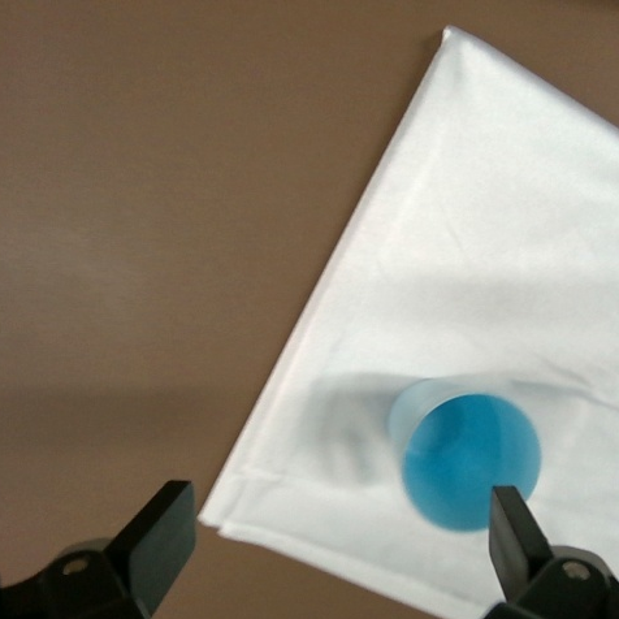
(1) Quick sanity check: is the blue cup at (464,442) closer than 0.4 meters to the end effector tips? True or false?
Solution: True
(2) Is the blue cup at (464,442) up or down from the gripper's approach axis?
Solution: Down
